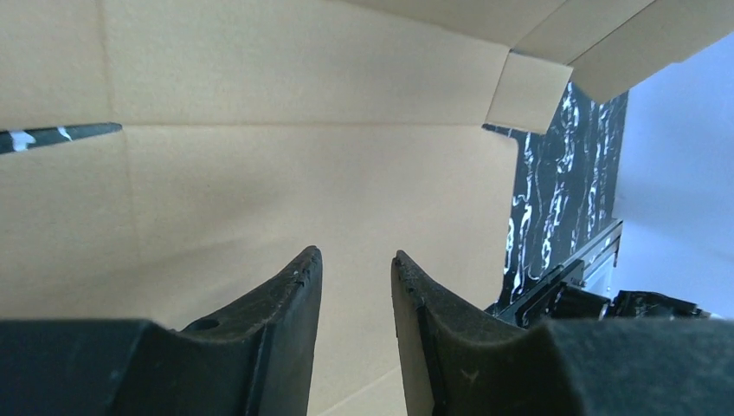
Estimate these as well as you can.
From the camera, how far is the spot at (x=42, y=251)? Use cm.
Around 13.0 centimeters
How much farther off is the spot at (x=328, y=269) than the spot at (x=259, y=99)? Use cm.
Around 5.1 centimeters
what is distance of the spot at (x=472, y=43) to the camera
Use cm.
Around 25.6 centimeters
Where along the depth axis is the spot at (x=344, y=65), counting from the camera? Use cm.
Around 19.8 centimeters
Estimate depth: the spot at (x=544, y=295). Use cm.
Around 46.6 centimeters
